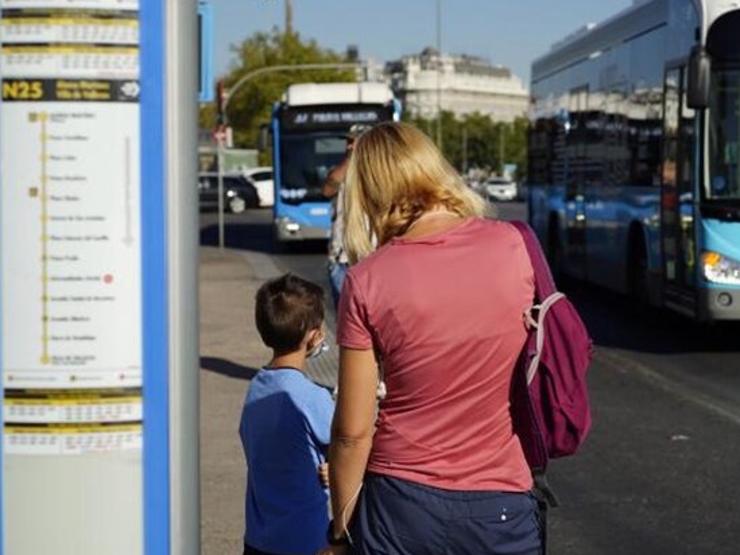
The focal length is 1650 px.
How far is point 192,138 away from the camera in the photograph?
3839mm

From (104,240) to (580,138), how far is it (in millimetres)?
17807

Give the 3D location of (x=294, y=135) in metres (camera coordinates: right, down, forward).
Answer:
(-1.49, -2.81, 32.66)

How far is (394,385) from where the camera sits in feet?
12.4

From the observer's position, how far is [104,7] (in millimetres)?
3722

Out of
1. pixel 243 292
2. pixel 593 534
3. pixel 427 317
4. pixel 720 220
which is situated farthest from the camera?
pixel 243 292

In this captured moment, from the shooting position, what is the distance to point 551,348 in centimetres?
379

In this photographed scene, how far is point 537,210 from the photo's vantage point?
25.0 meters

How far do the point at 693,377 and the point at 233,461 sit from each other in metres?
5.44

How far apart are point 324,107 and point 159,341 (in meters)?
29.4

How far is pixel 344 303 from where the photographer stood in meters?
3.75

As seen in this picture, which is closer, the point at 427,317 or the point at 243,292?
the point at 427,317

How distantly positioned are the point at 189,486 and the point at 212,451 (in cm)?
558

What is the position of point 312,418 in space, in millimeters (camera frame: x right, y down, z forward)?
(-156, 380, 4473)

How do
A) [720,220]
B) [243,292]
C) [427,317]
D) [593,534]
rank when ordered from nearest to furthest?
1. [427,317]
2. [593,534]
3. [720,220]
4. [243,292]

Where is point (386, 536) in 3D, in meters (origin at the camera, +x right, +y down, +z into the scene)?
(0.04, 0.59, 3.79)

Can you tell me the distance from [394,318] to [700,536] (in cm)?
439

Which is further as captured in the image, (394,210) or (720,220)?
(720,220)

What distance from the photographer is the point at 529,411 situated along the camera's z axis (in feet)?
12.5

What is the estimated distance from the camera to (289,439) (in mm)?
4495

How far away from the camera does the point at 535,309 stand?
379 centimetres

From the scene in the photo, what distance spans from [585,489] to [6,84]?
5.77m

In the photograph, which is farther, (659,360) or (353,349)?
(659,360)
